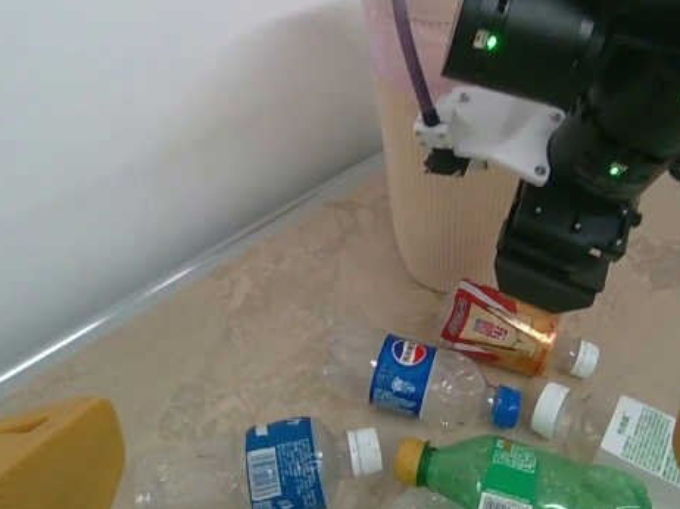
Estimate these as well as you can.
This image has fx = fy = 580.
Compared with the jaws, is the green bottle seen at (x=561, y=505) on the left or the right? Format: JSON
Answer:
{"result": "right"}
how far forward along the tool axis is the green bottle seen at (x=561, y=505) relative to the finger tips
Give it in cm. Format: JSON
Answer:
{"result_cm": 16.3}
